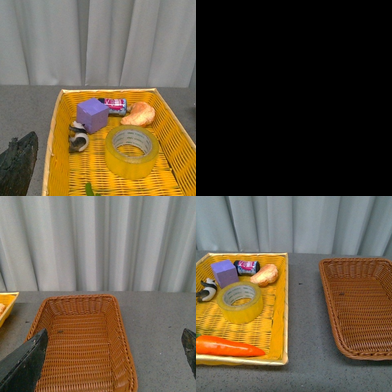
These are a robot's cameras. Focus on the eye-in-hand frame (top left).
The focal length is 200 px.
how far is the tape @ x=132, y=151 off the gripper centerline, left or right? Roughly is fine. I'd say 6 cm to the right.
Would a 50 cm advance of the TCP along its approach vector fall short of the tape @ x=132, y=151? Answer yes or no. no
